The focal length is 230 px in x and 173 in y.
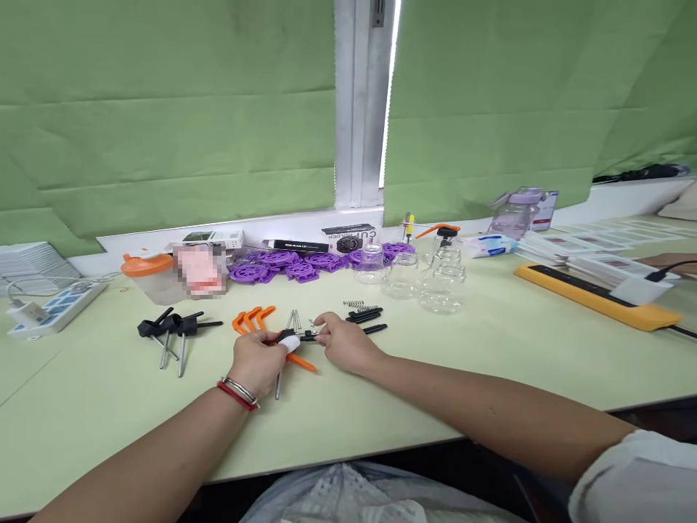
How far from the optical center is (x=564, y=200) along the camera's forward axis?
2.907ft

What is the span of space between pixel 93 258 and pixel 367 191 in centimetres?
85.4

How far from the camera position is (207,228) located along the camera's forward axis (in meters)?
0.564

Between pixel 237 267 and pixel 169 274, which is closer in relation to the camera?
pixel 169 274

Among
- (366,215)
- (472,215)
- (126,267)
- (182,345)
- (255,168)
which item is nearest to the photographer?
(182,345)

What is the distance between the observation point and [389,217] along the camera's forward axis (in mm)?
733

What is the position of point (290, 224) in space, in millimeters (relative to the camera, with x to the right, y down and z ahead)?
(-174, -146, 675)

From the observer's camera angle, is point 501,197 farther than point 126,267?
Yes

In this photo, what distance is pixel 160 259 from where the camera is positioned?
415 millimetres

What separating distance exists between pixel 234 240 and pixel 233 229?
83mm

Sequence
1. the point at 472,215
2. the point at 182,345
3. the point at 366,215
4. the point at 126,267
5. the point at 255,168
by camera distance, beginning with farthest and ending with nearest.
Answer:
the point at 472,215, the point at 366,215, the point at 255,168, the point at 126,267, the point at 182,345

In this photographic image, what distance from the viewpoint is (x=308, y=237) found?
684 millimetres

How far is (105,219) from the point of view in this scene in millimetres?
490

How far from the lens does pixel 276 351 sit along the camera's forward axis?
284 mm

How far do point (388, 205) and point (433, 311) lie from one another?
417 mm

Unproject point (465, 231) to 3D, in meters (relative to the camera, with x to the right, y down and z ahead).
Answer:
(0.399, -0.143, 0.904)

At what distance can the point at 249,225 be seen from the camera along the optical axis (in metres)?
0.632

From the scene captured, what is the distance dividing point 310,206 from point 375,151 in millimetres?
268

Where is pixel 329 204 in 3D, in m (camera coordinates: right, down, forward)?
(-0.060, -0.227, 0.694)

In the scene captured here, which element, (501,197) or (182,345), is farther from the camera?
(501,197)

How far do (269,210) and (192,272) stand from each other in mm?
309

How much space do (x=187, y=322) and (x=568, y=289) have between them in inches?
28.11

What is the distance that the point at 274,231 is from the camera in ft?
2.195
